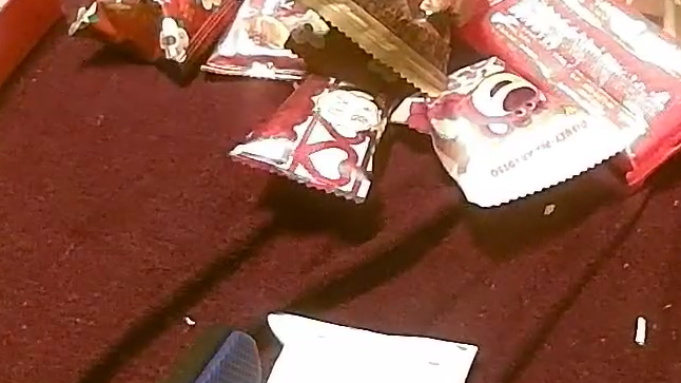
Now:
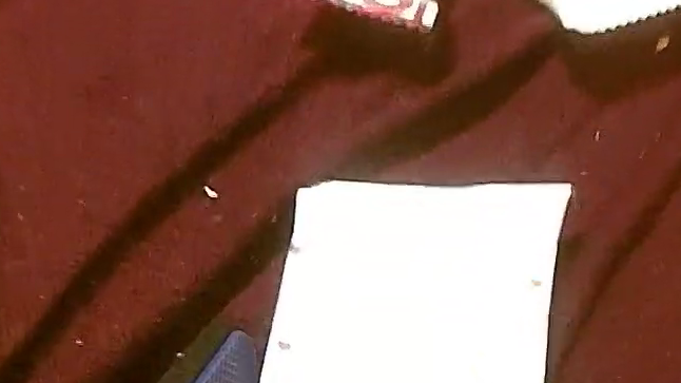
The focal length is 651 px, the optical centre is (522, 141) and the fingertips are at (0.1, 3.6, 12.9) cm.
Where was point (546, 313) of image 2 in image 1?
out of view
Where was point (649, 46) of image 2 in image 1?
[538, 212]
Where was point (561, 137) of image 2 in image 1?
[464, 287]
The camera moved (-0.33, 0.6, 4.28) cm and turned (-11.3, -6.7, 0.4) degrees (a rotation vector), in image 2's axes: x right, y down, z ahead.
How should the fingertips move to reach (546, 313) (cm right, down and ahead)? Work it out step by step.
Same point in image 1: out of view, so can't triangulate
Depth ≈ 11.5 cm
Right of the camera = (x - centre x) * depth / focal length = (546 - 522) * 11.5 / 651 = 0.4 cm
Down from the camera = (y - centre y) * depth / focal length = (313 - 141) * 11.5 / 651 = 3.0 cm
From the fingertips = (right, down, depth) - fingertips = (0.4, 3.0, 11.5) - (0.1, 3.6, 12.9) = (0.3, -0.6, -1.4) cm
Is that point where the fingertips would close? yes
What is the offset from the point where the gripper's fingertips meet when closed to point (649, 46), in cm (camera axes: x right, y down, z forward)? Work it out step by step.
Same point in image 1: (538, 212)
Lens distortion: small
Without the rotation = (538, 212) rotated by (11.3, 6.7, -0.4) degrees = (615, 83)
Disparity in y = 83 - 46 = 37 px
Pixels from centre = 83 - 141 = -58 px
Depth = (focal length * move down - pixels from centre * move ahead) / disparity = (651 * 0.6 - (-58) * 4.28) / 37 = (390.6 - (-248.24)) / 37 = 638.84 / 37 = 17.3 cm
Right of the camera = (x - centre x) * depth / focal length = (649 - 522) * 17.3 / 651 = 3.4 cm
Down from the camera = (y - centre y) * depth / focal length = (46 - 141) * 17.3 / 651 = -2.5 cm
From the fingertips = (right, down, depth) - fingertips = (3.4, -2.5, 17.3) - (0.1, 3.6, 12.9) = (3.3, -6.1, 4.4) cm
Is that point where the fingertips would close? no
